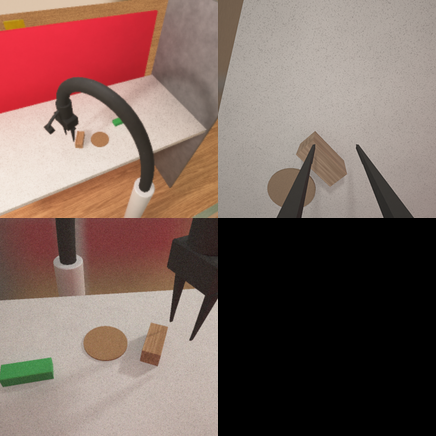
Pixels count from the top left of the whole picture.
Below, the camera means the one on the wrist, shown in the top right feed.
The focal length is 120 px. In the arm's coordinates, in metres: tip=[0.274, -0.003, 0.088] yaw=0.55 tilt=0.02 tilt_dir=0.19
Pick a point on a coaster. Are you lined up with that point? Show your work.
Coaster: pixel (284, 184)
Where the gripper would land: (333, 130)
Gap right in the picture ≈ -0.097 m
Gap up in the picture ≈ -0.114 m
Picture right, in the arm's axes = (cos(yaw), sin(yaw)) = (cos(0.55), sin(0.55)) = (0.853, 0.523)
Picture up, in the arm's axes = (-sin(yaw), cos(yaw)) = (-0.523, 0.853)
Move = gap right × picture right + gap up × picture up = -0.097 × (0.853, 0.523) + (-0.114) × (-0.523, 0.853) = (-0.023, -0.148) m
Target = tip + move = (0.274, -0.003) + (-0.023, -0.148) = (0.251, -0.151) m
Length of the move = √((-0.023)² + (-0.148)²) = 0.150 m
Lined up (within 0.02 m)? 0.150 ≥ 0.02, so no
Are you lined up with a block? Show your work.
Block: pixel (323, 159)
Where the gripper would land: (333, 130)
Gap right in the picture ≈ -0.019 m
Gap up in the picture ≈ -0.034 m
Picture right, in the arm's axes = (cos(yaw), sin(yaw)) = (cos(0.55), sin(0.55)) = (0.853, 0.523)
Picture up, in the arm's axes = (-sin(yaw), cos(yaw)) = (-0.523, 0.853)
Move = gap right × picture right + gap up × picture up = -0.019 × (0.853, 0.523) + (-0.034) × (-0.523, 0.853) = (0.002, -0.039) m
Target = tip + move = (0.274, -0.003) + (0.002, -0.039) = (0.276, -0.042) m
Length of the move = √(0.002² + (-0.039)²) = 0.039 m
Lined up (within 0.02 m)? 0.039 ≥ 0.02, so no
